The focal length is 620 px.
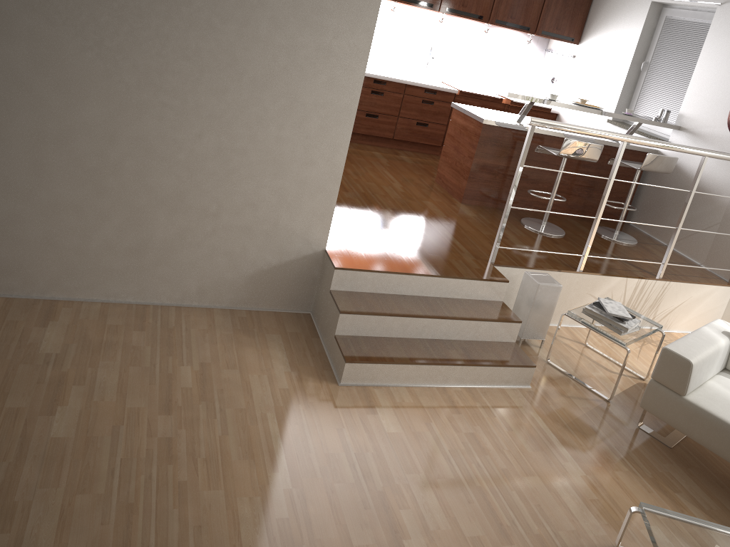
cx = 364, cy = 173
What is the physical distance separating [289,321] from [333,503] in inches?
55.7

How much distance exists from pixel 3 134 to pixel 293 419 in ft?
6.72

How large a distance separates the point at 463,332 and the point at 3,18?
119 inches

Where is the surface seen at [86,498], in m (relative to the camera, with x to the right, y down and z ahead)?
(-1.04, 1.21, 2.32)

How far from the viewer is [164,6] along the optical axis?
126 inches

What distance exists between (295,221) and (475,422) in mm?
1525

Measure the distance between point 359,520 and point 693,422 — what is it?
1886mm

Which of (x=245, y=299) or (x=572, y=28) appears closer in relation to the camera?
(x=245, y=299)

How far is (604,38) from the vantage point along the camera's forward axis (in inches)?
275

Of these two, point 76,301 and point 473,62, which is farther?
point 473,62

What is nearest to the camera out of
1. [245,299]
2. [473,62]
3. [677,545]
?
[677,545]

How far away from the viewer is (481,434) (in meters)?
3.22

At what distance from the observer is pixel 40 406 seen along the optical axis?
8.92 ft

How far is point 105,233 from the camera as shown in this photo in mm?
3495

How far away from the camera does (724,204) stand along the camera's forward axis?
5.28 m

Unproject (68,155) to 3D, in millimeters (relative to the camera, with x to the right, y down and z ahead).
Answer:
(-1568, -96, 3306)

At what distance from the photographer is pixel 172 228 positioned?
3.59m

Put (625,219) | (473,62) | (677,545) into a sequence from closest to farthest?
(677,545) → (625,219) → (473,62)

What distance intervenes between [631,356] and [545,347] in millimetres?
689

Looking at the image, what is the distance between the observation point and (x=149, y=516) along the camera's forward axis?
2310mm

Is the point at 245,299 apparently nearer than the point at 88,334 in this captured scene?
No

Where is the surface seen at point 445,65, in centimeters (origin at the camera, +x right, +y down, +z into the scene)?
(99, -133, 765)

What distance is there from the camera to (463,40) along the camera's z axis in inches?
300
